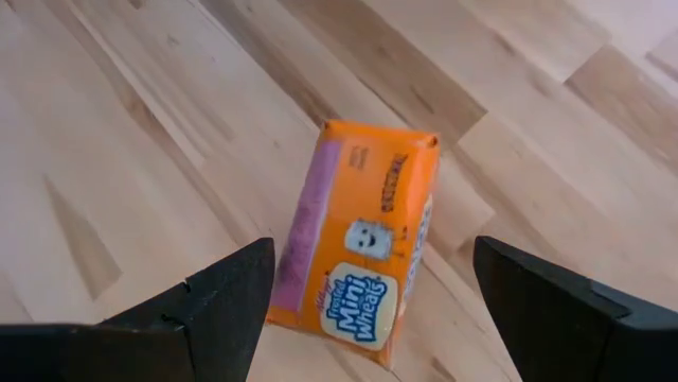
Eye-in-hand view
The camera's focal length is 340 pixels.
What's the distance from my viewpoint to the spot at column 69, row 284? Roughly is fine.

~265 mm

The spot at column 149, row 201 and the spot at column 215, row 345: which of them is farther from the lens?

the spot at column 149, row 201

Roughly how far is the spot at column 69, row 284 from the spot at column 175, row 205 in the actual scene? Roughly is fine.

~107 mm

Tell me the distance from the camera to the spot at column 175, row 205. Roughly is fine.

~259 mm

